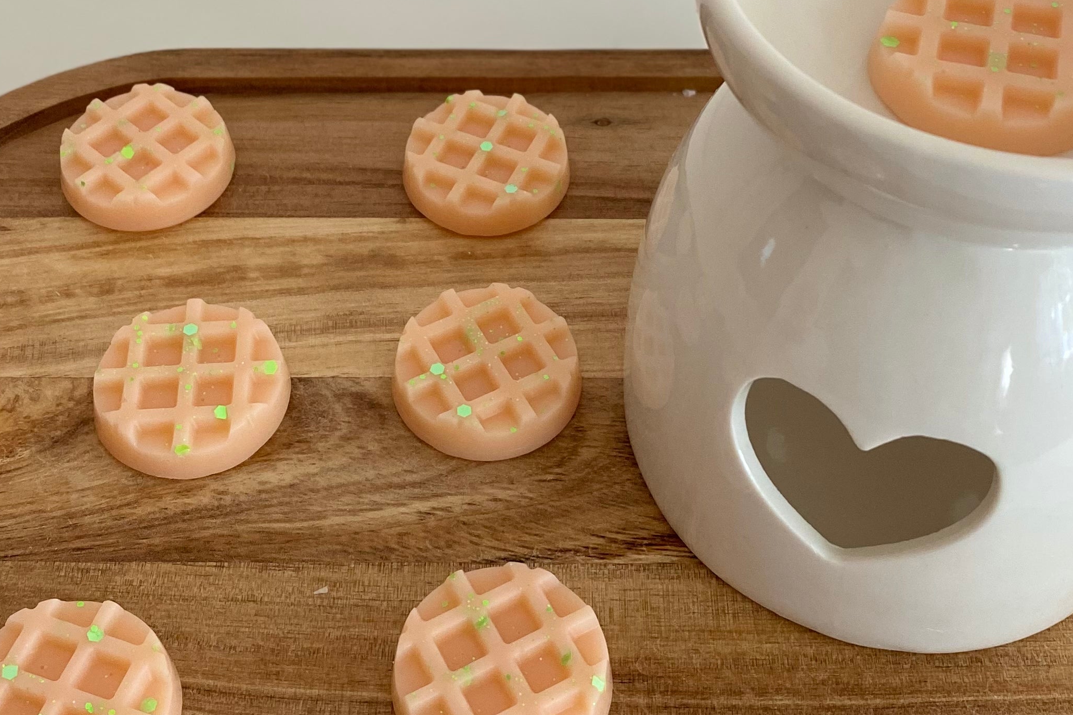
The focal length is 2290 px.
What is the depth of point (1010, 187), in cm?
26.0
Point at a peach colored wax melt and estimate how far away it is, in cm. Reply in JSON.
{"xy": [996, 63], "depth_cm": 30.3}
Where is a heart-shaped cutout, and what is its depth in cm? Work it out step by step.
Location: (860, 473)
Endpoints: (747, 430), (973, 511)
Size in the image = sqrt((973 - 747)^2 + (511 - 430)^2) = 240 px
Real size: about 3.5 cm
Depth = focal length * real size / size in the image = 2290 * 3.5 / 240 = 33.4 cm
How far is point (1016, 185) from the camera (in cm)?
26.0
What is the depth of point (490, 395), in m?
0.341
